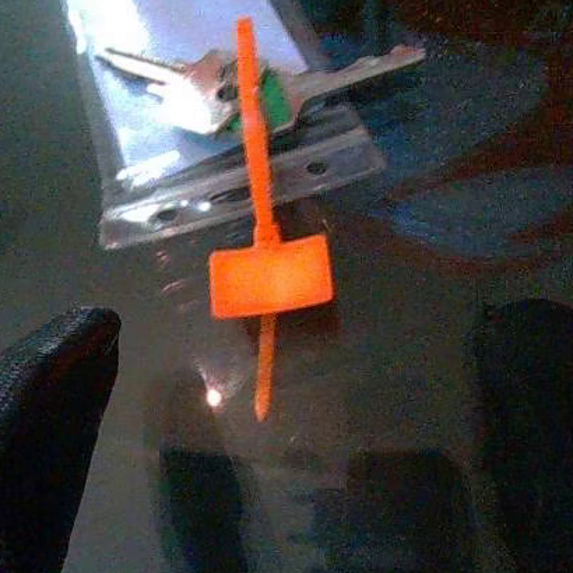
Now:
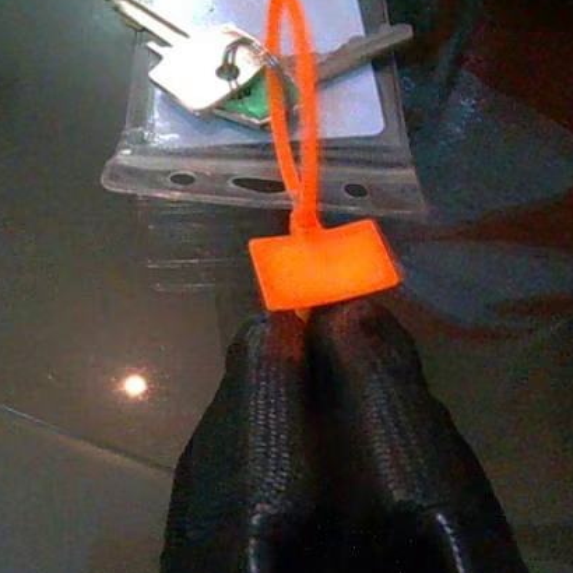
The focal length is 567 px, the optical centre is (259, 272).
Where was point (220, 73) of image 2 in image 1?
moved
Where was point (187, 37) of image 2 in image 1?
moved
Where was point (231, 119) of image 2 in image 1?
moved
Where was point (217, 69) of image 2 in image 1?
moved
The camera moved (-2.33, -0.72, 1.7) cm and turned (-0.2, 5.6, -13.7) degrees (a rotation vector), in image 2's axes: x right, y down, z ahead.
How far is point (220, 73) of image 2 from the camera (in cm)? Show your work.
Match in image 1: it moved, so can't triangulate
Depth ≈ 12.3 cm
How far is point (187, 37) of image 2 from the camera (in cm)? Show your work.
Match in image 1: it moved, so can't triangulate
Depth ≈ 14.0 cm
